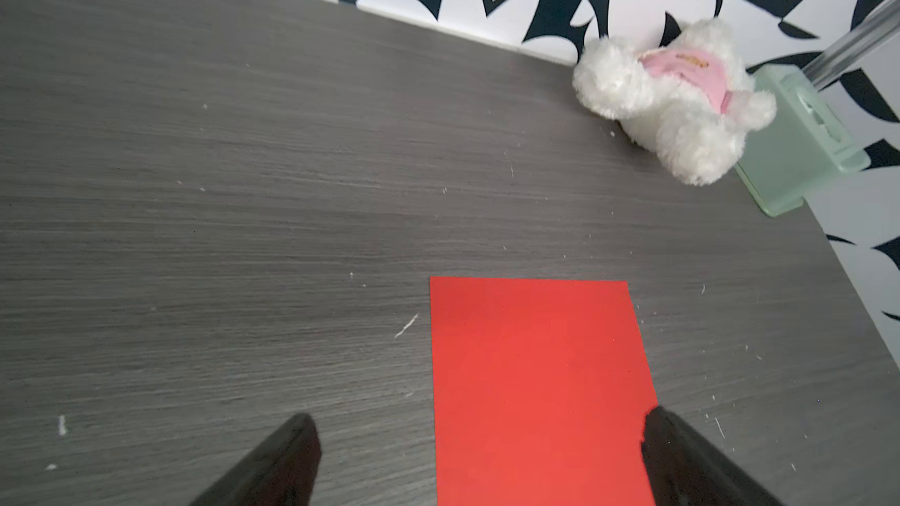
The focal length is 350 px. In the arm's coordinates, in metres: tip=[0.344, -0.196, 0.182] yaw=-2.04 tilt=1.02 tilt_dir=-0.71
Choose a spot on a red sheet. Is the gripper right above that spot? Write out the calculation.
Red sheet: pixel (545, 398)
Spot straight below the gripper: (388, 438)
Offset right in the image ≈ 0.123 m
Offset up in the image ≈ 0.027 m
Image right, in the arm's axes = (cos(yaw), sin(yaw)) = (cos(-2.04), sin(-2.04)) = (-0.452, -0.892)
Image up, in the arm's axes = (-sin(yaw), cos(yaw)) = (0.892, -0.452)
Move = offset right × image right + offset up × image up = 0.123 × (-0.452, -0.892) + 0.027 × (0.892, -0.452) = (-0.032, -0.122) m
Target = tip + move = (0.344, -0.196) + (-0.032, -0.122) = (0.312, -0.318) m
Length of the move = √((-0.032)² + (-0.122)²) = 0.126 m
Lined up (within 0.02 m)? 0.126 ≥ 0.02, so no
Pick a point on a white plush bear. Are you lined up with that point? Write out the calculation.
White plush bear: pixel (686, 106)
Spot straight below the gripper: (388, 438)
Offset right in the image ≈ 0.267 m
Offset up in the image ≈ 0.294 m
Image right, in the arm's axes = (cos(yaw), sin(yaw)) = (cos(-2.04), sin(-2.04)) = (-0.452, -0.892)
Image up, in the arm's axes = (-sin(yaw), cos(yaw)) = (0.892, -0.452)
Move = offset right × image right + offset up × image up = 0.267 × (-0.452, -0.892) + 0.294 × (0.892, -0.452) = (0.142, -0.371) m
Target = tip + move = (0.344, -0.196) + (0.142, -0.371) = (0.486, -0.567) m
Length of the move = √(0.142² + (-0.371)²) = 0.397 m
Lined up (within 0.02 m)? 0.397 ≥ 0.02, so no
